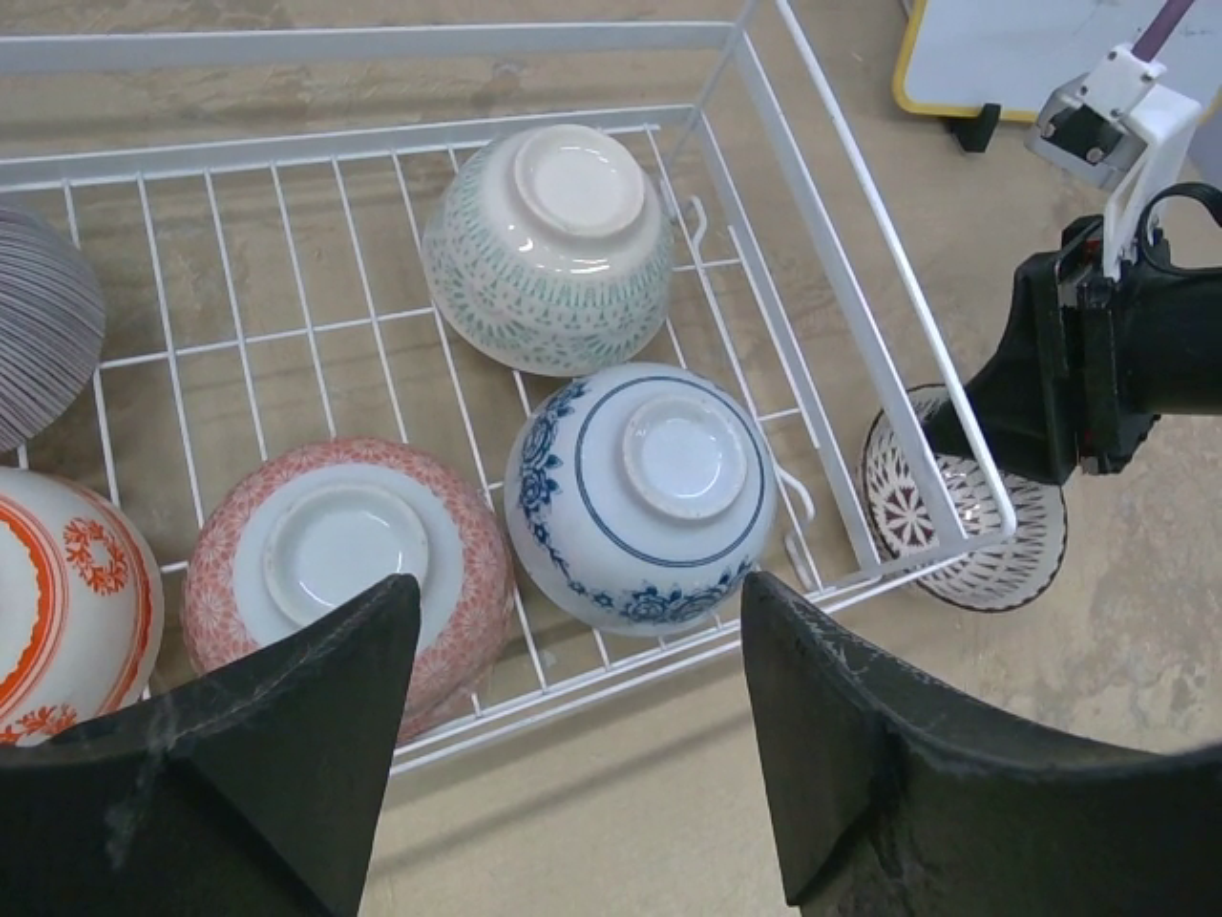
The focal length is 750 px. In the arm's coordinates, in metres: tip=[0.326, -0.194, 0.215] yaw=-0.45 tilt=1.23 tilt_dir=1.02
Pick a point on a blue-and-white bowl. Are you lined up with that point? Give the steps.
Blue-and-white bowl: pixel (638, 476)
Where the gripper would land if lowered straight down: (494, 669)
Gap right in the image ≈ 0.043 m
Gap up in the image ≈ 0.063 m
Image right, in the arm's axes = (cos(yaw), sin(yaw)) = (cos(-0.45), sin(-0.45)) = (0.900, -0.435)
Image up, in the arm's axes = (-sin(yaw), cos(yaw)) = (0.435, 0.900)
Move = gap right × image right + gap up × image up = 0.043 × (0.900, -0.435) + 0.063 × (0.435, 0.900) = (0.066, 0.038) m
Goal = tip + move = (0.326, -0.194) + (0.066, 0.038) = (0.392, -0.156) m
Distance to move = √(0.066² + 0.038²) = 0.076 m
Lined up (within 0.02 m)? 0.076 ≥ 0.02, so no
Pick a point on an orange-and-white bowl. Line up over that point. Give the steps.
Orange-and-white bowl: pixel (83, 619)
Where the gripper would land if lowered straight down: (494, 669)
Gap right in the image ≈ -0.127 m
Gap up in the image ≈ 0.008 m
Image right, in the arm's axes = (cos(yaw), sin(yaw)) = (cos(-0.45), sin(-0.45)) = (0.900, -0.435)
Image up, in the arm's axes = (-sin(yaw), cos(yaw)) = (0.435, 0.900)
Move = gap right × image right + gap up × image up = -0.127 × (0.900, -0.435) + 0.008 × (0.435, 0.900) = (-0.111, 0.062) m
Goal = tip + move = (0.326, -0.194) + (-0.111, 0.062) = (0.215, -0.132) m
Distance to move = √((-0.111)² + 0.062²) = 0.127 m
Lined up before moving (within 0.02 m)? 0.127 ≥ 0.02, so no
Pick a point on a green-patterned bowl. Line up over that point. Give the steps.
Green-patterned bowl: pixel (548, 243)
Where the gripper would land if lowered straight down: (494, 669)
Gap right in the image ≈ 0.007 m
Gap up in the image ≈ 0.154 m
Image right, in the arm's axes = (cos(yaw), sin(yaw)) = (cos(-0.45), sin(-0.45)) = (0.900, -0.435)
Image up, in the arm's axes = (-sin(yaw), cos(yaw)) = (0.435, 0.900)
Move = gap right × image right + gap up × image up = 0.007 × (0.900, -0.435) + 0.154 × (0.435, 0.900) = (0.073, 0.136) m
Goal = tip + move = (0.326, -0.194) + (0.073, 0.136) = (0.399, -0.058) m
Distance to move = √(0.073² + 0.136²) = 0.154 m
Lined up before moving (within 0.02 m)? 0.154 ≥ 0.02, so no
